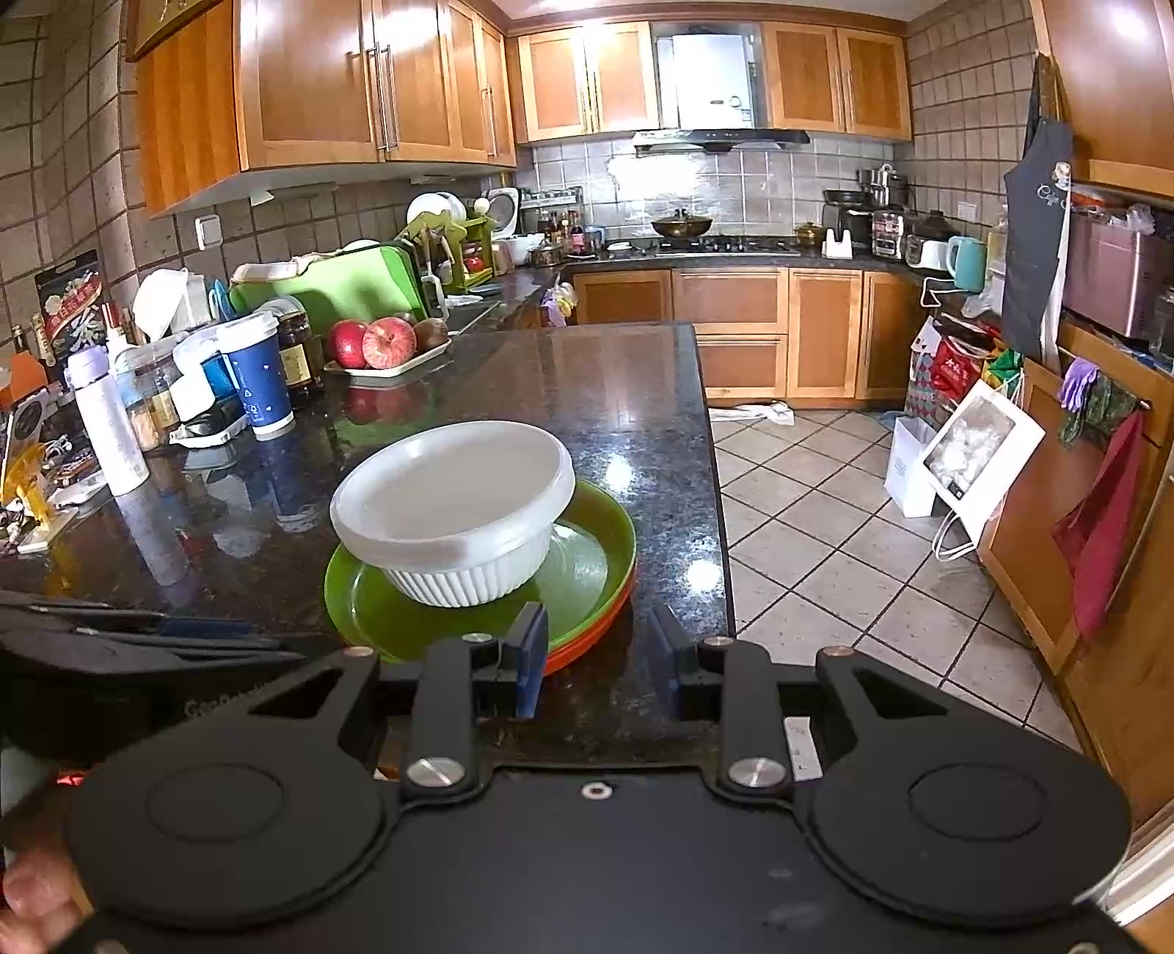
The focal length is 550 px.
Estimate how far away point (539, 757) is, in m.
0.233
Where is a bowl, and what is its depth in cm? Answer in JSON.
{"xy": [454, 508], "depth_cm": 33.0}
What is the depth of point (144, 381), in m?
0.595
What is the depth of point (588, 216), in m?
3.116
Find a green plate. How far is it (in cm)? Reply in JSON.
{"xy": [585, 571], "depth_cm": 32.7}
